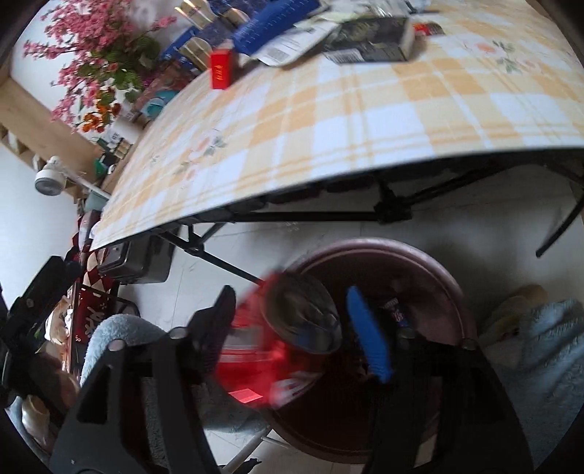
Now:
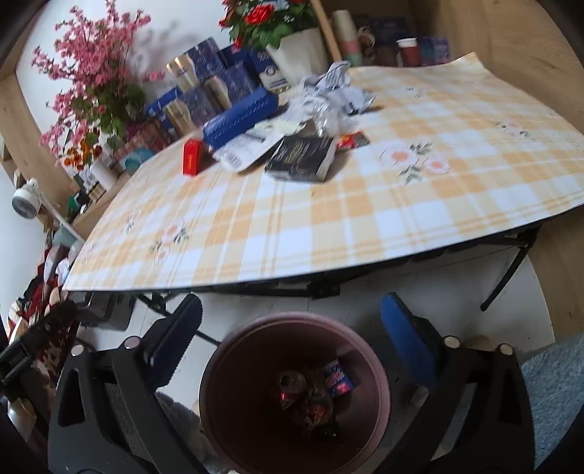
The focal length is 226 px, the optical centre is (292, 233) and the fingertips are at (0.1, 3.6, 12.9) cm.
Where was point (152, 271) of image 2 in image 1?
[178, 197]
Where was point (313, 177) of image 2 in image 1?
[395, 52]
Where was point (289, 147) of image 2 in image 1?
[352, 28]
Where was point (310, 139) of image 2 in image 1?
[377, 19]
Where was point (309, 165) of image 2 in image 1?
[386, 39]
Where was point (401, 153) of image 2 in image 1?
[486, 46]
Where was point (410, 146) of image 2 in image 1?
[491, 41]
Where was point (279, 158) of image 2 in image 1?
[342, 38]
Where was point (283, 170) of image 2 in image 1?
[351, 48]
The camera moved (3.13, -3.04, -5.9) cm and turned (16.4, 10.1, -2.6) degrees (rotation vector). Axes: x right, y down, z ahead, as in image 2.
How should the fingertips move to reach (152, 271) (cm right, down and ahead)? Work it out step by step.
Same point in image 1: (178, 197)
Lens distortion: too large to triangulate
Depth ≈ 21.1 cm
Right of the camera ≈ -15.4 cm
Down from the camera ≈ 4.1 cm
From the fingertips = (right, down, depth) - fingertips = (-15.4, 4.1, 21.1) - (0.1, 3.6, 12.9) = (-15.5, 0.5, 8.2) cm
Would closing now pinch that exact spot? no
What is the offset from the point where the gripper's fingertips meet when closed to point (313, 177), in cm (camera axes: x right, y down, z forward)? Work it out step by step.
Same point in image 1: (395, 52)
Lens distortion: too large to triangulate
Depth ≈ 19.8 cm
Right of the camera ≈ 1.9 cm
Down from the camera ≈ -5.1 cm
From the fingertips = (right, down, depth) - fingertips = (1.9, -5.1, 19.8) - (0.1, 3.6, 12.9) = (1.8, -8.7, 6.9) cm
Would closing now pinch that exact spot? no
